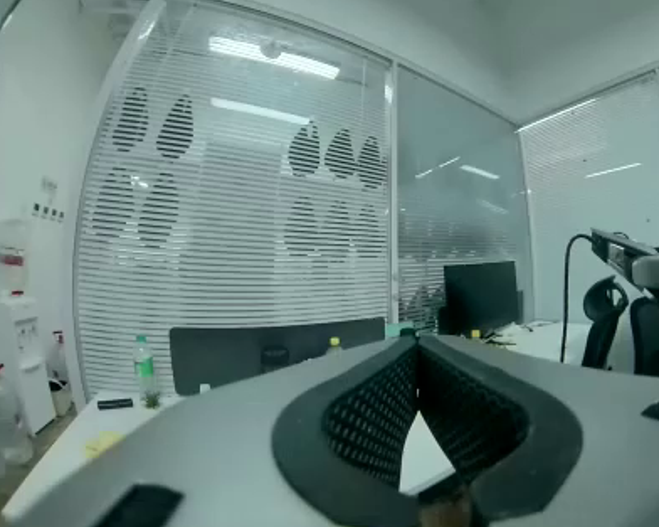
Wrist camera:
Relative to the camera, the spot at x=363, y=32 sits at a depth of 1023 millimeters.
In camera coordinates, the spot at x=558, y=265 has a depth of 1318 millimeters.
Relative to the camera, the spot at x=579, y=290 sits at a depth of 1166 millimeters.
